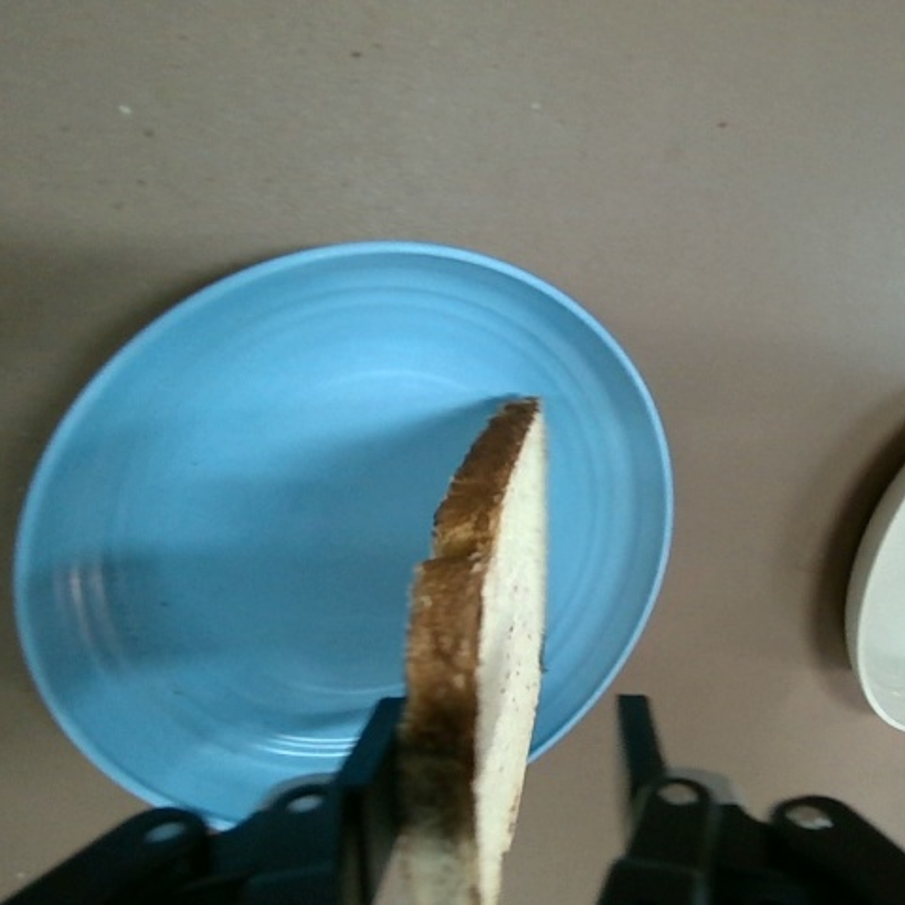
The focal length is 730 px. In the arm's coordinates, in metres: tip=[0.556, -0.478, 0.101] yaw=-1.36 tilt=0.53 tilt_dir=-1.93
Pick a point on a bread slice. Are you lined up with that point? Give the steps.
Bread slice: at (477, 604)
Spot straight below the gripper: (506, 721)
Offset right in the picture ≈ -0.012 m
Offset up in the picture ≈ 0.045 m
Picture right, in the arm's axes = (cos(yaw), sin(yaw)) = (cos(-1.36), sin(-1.36)) = (0.209, -0.978)
Picture up, in the arm's axes = (-sin(yaw), cos(yaw)) = (0.978, 0.209)
Move = offset right * picture right + offset up * picture up = -0.012 * (0.209, -0.978) + 0.045 * (0.978, 0.209) = (0.042, 0.021) m
New position = tip + move = (0.556, -0.478) + (0.042, 0.021) = (0.598, -0.457) m
Distance to move = sqrt(0.042^2 + 0.021^2) = 0.047 m
Lined up (within 0.02 m)? 0.047 >= 0.02, so no
